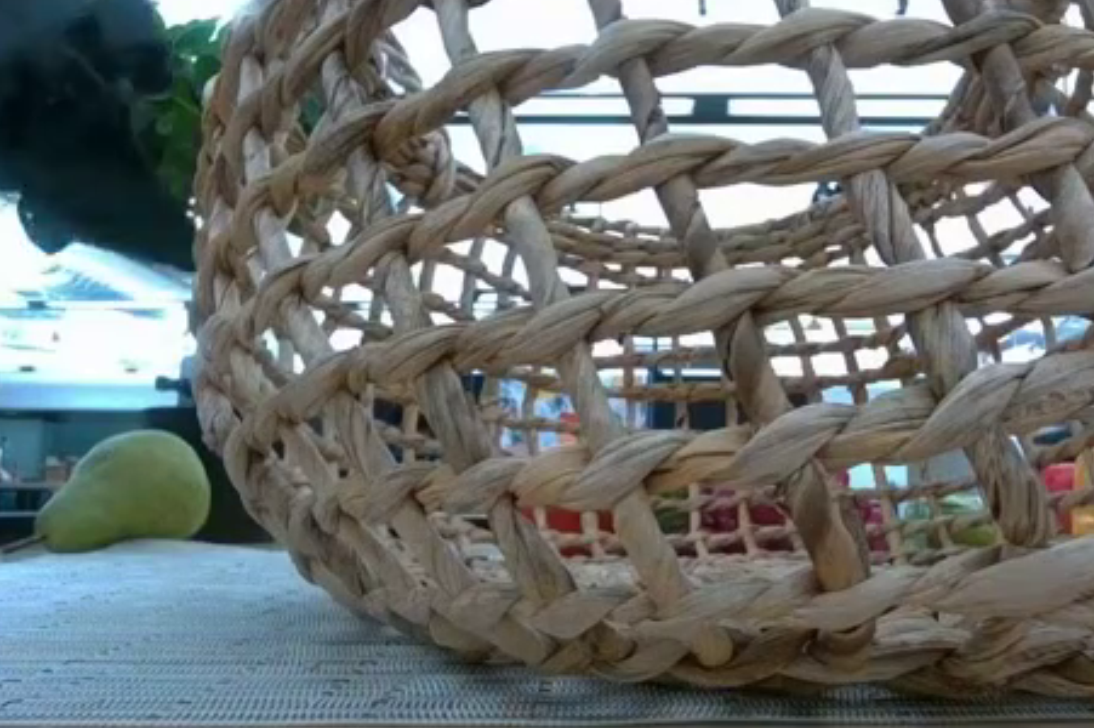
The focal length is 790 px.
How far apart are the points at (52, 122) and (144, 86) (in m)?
0.099
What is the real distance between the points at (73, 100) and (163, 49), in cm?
7.7
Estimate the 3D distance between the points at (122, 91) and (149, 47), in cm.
5.7
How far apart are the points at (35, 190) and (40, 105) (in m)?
0.074
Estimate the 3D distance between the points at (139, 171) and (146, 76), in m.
0.083
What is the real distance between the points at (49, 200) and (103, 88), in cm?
8.0
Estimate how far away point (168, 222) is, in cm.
38.7
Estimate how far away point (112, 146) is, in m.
0.375
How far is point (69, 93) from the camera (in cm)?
35.1
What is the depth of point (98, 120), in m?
0.362
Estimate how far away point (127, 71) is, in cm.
41.3
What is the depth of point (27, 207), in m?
0.416
